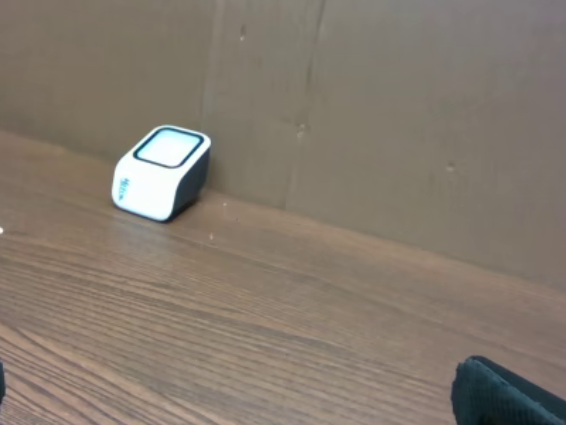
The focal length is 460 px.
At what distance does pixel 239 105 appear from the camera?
0.64m

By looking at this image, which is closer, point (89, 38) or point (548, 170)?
point (548, 170)

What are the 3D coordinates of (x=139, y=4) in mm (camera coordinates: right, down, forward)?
(-207, -299, 640)

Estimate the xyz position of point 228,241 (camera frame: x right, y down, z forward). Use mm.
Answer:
(-67, 35, 554)

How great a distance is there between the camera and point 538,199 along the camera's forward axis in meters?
0.57

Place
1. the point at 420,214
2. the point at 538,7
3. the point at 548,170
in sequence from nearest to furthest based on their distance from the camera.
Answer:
the point at 538,7 → the point at 548,170 → the point at 420,214

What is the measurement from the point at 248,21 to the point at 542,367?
508mm

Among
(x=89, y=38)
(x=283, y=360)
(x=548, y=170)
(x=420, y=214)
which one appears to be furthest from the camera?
(x=89, y=38)

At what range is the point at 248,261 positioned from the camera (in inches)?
20.49

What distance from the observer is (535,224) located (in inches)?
22.77

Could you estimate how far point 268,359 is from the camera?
14.99 inches

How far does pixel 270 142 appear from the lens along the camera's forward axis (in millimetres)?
646

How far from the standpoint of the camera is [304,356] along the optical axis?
1.292 ft

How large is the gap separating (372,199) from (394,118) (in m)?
0.11

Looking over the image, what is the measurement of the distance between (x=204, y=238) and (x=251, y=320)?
158 millimetres

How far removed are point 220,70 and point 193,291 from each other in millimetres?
333

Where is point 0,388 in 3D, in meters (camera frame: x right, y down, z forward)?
(-0.058, 0.037, 0.089)

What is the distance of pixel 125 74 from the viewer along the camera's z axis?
2.243 ft

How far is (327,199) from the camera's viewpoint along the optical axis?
0.65 meters

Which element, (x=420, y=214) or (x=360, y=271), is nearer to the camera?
(x=360, y=271)

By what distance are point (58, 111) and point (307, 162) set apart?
447 millimetres

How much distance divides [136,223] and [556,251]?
1.667 feet

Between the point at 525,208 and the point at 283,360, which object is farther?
the point at 525,208
